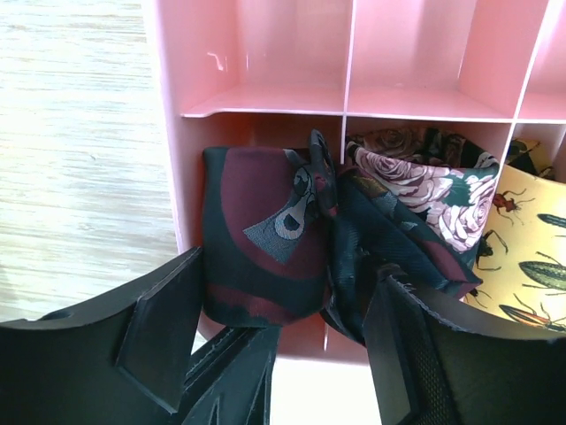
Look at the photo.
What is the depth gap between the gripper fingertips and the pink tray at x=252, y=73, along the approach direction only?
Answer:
about 9.6 cm
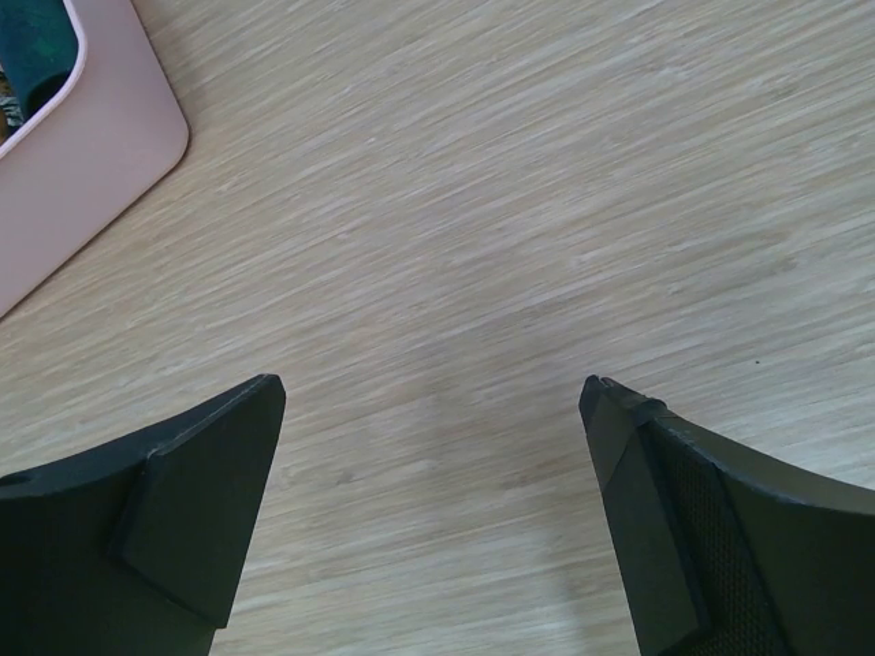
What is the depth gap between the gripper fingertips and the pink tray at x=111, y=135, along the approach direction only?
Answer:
about 19.5 cm
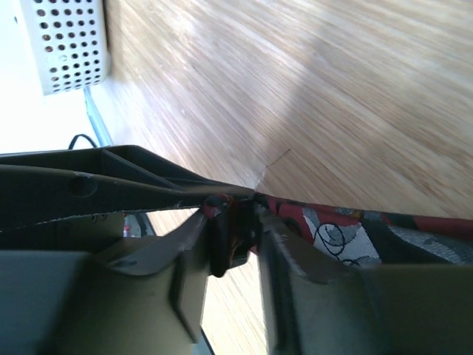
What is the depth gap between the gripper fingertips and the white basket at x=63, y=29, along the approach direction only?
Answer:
about 23.3 cm
